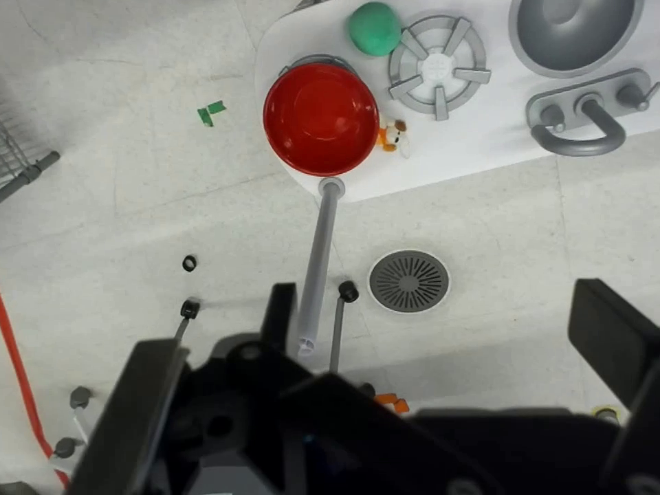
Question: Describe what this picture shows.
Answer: A view from above shows a white toy kitchen counter with a burner, sink, faucet, red bowl and green object, standing on a pale floor with a drain, while dark gripper parts fill the bottom of the frame.

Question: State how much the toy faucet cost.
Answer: Can't tell from the photo

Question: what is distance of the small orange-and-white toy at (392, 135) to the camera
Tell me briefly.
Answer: Maybe 0.77 m.

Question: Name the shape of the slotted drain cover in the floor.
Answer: Round

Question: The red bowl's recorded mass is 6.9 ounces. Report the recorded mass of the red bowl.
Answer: The red bowl's recorded mass is 6.9 ounces.

